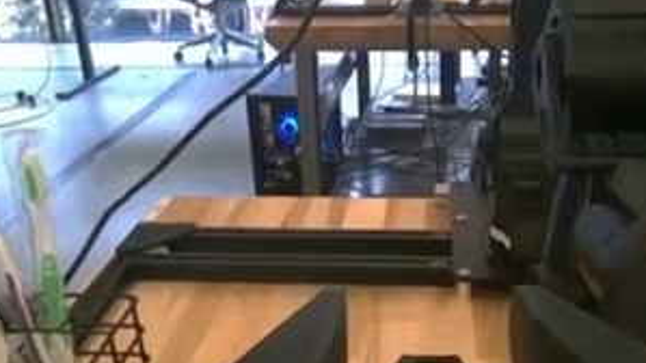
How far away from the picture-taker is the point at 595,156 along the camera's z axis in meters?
0.285

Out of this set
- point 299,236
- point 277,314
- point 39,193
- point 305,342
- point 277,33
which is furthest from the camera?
point 277,33

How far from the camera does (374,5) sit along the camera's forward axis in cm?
193.3

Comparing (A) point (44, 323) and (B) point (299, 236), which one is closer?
(A) point (44, 323)

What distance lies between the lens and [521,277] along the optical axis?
593 mm

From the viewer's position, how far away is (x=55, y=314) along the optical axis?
1.446ft

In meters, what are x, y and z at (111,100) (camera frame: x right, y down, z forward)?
(-1.215, -0.469, 4.141)

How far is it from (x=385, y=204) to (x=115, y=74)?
162.62 inches

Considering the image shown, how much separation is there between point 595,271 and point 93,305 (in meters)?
0.465

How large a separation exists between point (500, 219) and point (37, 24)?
4665 mm

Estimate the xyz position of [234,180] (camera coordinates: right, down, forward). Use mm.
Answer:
(-361, -5, 2949)

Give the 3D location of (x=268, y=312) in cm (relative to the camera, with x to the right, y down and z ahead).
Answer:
(-4.5, 11.1, 60.1)

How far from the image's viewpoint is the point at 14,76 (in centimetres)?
455.2

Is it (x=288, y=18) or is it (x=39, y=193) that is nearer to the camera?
(x=39, y=193)

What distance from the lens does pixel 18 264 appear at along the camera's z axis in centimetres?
42.5

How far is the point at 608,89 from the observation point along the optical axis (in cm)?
28.5

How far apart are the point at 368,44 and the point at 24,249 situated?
1459 mm

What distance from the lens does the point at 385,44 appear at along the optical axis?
1.795m

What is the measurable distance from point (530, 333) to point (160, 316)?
1.796 ft

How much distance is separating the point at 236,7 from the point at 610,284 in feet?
13.340

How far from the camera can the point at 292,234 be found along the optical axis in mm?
696

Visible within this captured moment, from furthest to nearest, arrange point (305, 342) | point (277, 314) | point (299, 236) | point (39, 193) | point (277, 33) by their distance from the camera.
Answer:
1. point (277, 33)
2. point (299, 236)
3. point (277, 314)
4. point (39, 193)
5. point (305, 342)

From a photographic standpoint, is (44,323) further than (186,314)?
No
